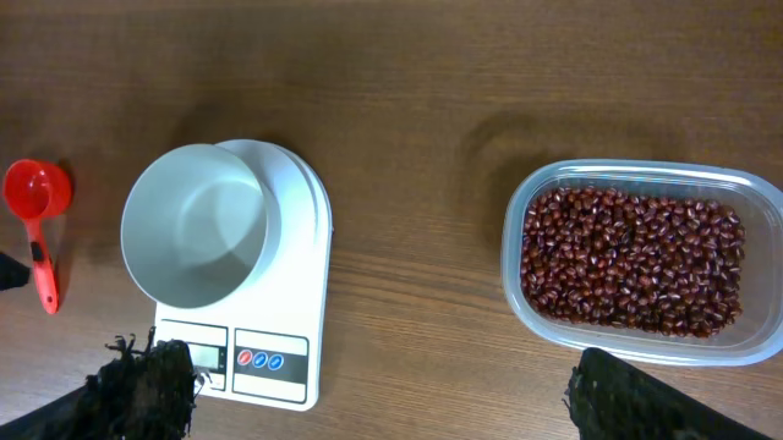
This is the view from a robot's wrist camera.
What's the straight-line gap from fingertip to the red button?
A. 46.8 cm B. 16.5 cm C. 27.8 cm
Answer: C
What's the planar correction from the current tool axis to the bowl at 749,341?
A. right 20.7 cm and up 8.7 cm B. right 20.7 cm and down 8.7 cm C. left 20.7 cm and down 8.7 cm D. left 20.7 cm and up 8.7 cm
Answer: B
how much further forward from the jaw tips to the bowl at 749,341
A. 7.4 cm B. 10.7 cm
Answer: B
